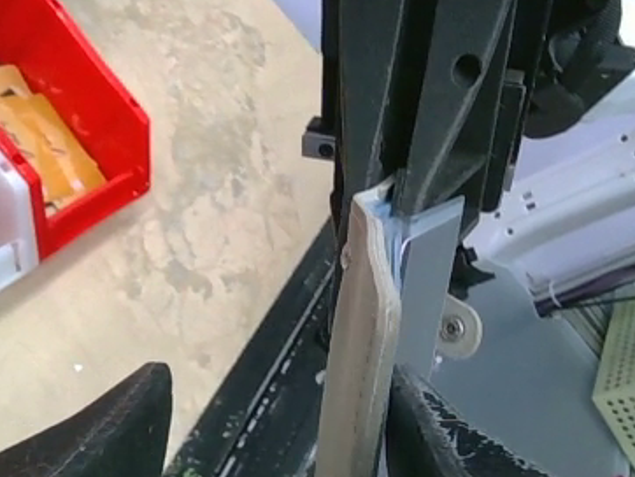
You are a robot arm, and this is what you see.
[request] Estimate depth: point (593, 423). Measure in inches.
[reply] 37.1 in.
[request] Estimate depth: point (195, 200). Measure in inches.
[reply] 24.4 in.
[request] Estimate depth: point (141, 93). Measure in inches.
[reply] 24.8 in.
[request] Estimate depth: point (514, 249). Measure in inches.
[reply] 23.5 in.
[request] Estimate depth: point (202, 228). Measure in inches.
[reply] 24.1 in.
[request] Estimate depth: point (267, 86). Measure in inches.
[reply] 30.0 in.
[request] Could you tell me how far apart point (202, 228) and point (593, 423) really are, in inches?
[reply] 25.5 in.
